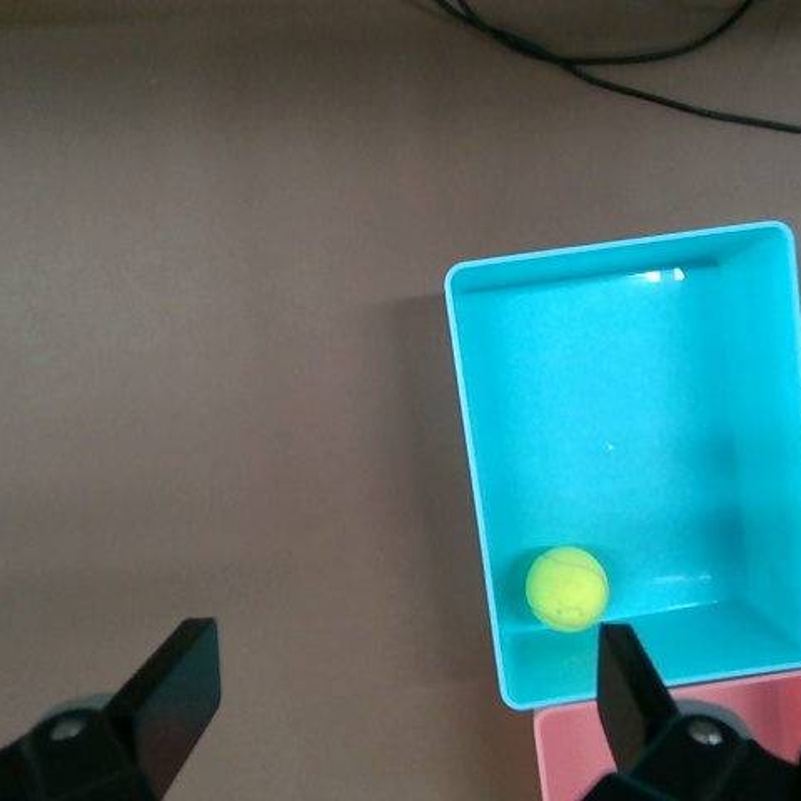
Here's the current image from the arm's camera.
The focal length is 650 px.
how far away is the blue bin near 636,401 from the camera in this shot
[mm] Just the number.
547
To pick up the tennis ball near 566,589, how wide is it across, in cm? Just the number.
6.6
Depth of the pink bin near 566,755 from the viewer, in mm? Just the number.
564
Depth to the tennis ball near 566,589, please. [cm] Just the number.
49.6
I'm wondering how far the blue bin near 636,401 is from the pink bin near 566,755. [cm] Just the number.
31.6
